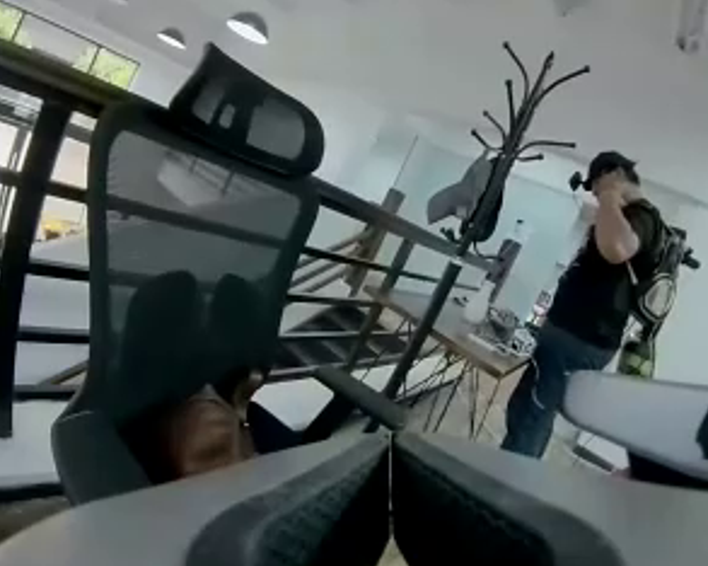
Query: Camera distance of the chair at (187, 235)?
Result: 0.61 metres
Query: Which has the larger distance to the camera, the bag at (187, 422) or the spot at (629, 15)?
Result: the spot at (629, 15)
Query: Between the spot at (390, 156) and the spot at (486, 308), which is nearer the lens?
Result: the spot at (486, 308)
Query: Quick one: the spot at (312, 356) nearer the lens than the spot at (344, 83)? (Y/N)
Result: Y
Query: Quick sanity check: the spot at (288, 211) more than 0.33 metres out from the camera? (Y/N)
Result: Y
